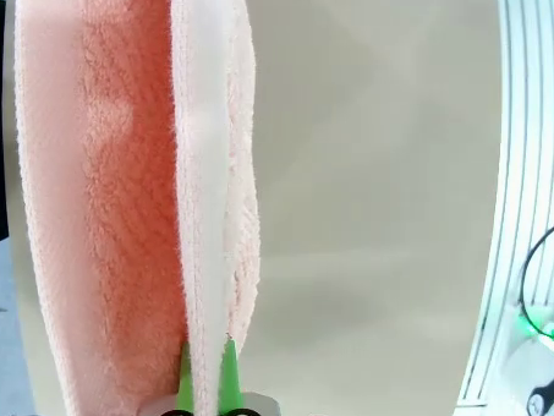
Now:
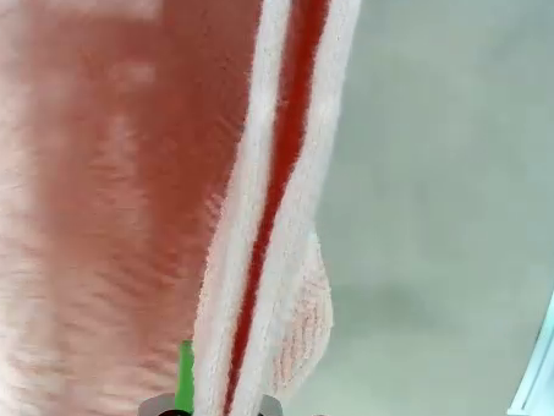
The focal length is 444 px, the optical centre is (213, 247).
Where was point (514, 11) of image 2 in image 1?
[419, 0]
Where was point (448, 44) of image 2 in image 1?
[350, 42]
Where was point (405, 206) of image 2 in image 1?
[320, 210]
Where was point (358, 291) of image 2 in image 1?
[283, 300]
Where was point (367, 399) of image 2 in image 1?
[308, 406]
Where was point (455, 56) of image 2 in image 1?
[359, 54]
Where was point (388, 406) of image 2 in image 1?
[330, 412]
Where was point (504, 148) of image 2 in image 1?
[418, 140]
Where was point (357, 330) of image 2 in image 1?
[287, 339]
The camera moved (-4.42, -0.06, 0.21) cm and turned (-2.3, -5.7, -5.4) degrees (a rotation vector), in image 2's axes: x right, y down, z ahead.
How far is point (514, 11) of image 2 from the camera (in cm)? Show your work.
Same point in image 1: (419, 0)
Lens distortion: too large to triangulate
Depth ≈ 36.2 cm
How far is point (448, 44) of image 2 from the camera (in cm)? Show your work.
Same point in image 1: (350, 42)
Lens distortion: too large to triangulate
Depth ≈ 39.8 cm
